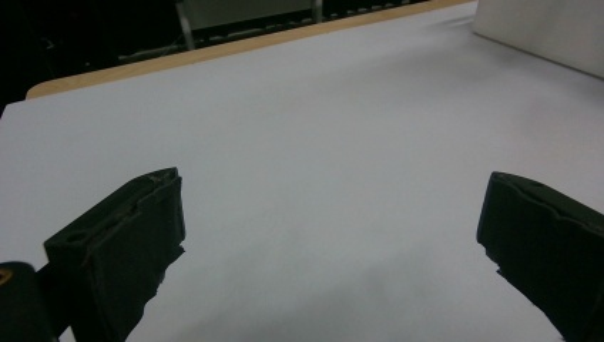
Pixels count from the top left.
[INFO] the surface at (39, 61) / the surface at (137, 24) distance: 87.0 cm
[INFO] the surface at (542, 81) camera depth: 33.4 cm
[INFO] depth of the surface at (571, 69): 35.4 cm
[INFO] more distant of the surface at (188, 77) / the surface at (39, 61): the surface at (39, 61)
